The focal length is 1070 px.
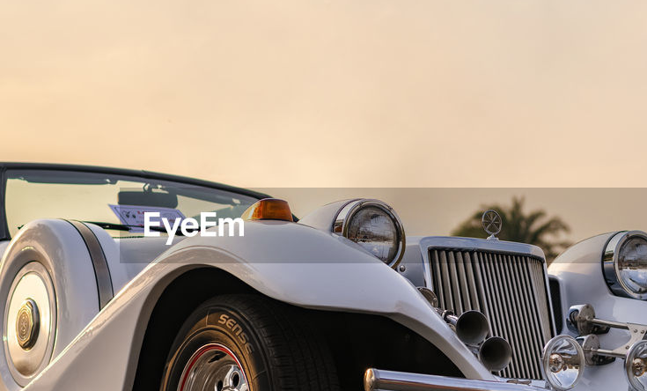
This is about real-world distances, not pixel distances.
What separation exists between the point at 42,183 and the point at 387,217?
2466mm

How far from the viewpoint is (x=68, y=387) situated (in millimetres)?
4254

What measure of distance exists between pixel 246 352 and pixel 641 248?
2.23 meters

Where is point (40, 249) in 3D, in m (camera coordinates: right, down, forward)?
(-1.28, 0.25, 4.79)

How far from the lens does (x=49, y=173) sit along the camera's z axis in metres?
5.87

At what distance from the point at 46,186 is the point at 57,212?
0.23 metres

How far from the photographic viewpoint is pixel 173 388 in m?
3.86

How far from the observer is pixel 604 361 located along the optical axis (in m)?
4.34

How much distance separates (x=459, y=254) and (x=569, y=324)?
0.64 metres

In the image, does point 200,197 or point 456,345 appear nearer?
point 456,345

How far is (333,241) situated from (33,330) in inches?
70.2

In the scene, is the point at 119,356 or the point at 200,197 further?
the point at 200,197

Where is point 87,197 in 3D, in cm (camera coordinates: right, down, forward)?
(-128, 1, 576)

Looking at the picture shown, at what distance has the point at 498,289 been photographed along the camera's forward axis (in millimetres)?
4419

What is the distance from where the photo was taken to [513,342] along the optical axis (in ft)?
14.3

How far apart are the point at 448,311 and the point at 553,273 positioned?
90 centimetres

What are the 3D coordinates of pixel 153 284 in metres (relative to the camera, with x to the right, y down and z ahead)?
(-0.63, 0.33, 3.92)

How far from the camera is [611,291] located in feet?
15.8

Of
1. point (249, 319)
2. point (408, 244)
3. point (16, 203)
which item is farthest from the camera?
point (16, 203)

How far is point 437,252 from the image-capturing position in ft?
14.2

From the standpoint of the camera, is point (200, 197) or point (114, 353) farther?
point (200, 197)

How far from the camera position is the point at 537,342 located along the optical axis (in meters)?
4.44

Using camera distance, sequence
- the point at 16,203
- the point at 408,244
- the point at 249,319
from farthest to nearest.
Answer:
the point at 16,203 > the point at 408,244 > the point at 249,319
